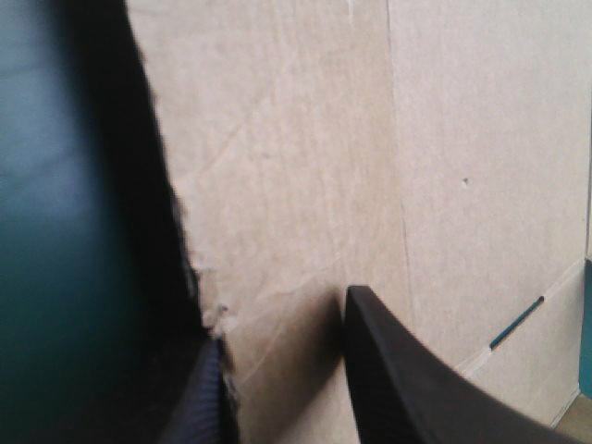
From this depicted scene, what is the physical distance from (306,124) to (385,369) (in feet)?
0.188

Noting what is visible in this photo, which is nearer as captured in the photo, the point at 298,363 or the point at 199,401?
the point at 199,401

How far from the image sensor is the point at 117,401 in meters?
0.072

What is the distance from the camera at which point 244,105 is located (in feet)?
0.314

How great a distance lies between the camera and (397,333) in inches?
3.54

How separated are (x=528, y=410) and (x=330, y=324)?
208 mm

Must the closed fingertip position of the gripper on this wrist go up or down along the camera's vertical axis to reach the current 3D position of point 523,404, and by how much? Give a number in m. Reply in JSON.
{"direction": "down", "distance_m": 0.083}

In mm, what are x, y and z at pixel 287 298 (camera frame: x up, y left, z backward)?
(-24, 1, -109)

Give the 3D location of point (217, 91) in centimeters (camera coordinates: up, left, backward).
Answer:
(2.1, 1.5, -9.1)

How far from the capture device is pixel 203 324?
95 millimetres

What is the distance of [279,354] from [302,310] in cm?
1.2

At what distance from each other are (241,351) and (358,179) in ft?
0.183

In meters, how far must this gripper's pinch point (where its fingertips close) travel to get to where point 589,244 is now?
0.261

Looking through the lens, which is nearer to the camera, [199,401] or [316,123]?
[199,401]

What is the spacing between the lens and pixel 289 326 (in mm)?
110

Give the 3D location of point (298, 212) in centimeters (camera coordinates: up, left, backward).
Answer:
(-0.3, -0.1, -11.0)

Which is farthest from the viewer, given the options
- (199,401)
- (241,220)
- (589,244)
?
(589,244)

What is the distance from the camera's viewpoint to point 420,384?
0.237 feet

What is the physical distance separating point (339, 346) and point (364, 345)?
3.6 cm

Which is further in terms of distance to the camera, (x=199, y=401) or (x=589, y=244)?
(x=589, y=244)

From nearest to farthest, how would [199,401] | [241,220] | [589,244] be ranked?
[199,401]
[241,220]
[589,244]

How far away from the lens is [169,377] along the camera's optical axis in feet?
0.254

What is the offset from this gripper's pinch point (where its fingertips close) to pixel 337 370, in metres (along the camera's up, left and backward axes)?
(-0.016, -0.011, -0.006)

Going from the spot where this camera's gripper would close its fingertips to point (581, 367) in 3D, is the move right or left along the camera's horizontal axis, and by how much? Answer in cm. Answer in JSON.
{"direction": "right", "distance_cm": 19.8}

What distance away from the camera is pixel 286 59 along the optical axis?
10.2 centimetres

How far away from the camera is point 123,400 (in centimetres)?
7.2
